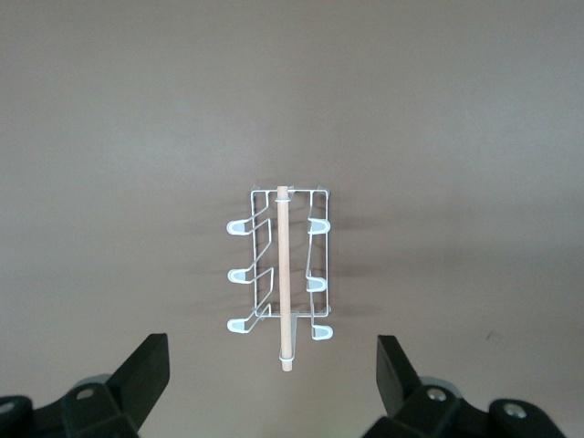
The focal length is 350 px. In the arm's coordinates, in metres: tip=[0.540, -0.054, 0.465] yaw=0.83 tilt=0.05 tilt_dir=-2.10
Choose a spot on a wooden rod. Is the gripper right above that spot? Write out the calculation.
Wooden rod: at (283, 189)
Where the gripper would land: (301, 232)
Gap right in the image ≈ -0.016 m
Gap up in the image ≈ 0.077 m
Image right, in the arm's axes = (cos(yaw), sin(yaw)) = (cos(0.83), sin(0.83)) = (0.675, 0.738)
Image up, in the arm's axes = (-sin(yaw), cos(yaw)) = (-0.738, 0.675)
Move = gap right × image right + gap up × image up = -0.016 × (0.675, 0.738) + 0.077 × (-0.738, 0.675) = (-0.068, 0.040) m
Target = tip + move = (0.540, -0.054) + (-0.068, 0.040) = (0.472, -0.014) m
Length of the move = √((-0.068)² + 0.040²) = 0.079 m
Lined up (within 0.02 m)? 0.079 ≥ 0.02, so no
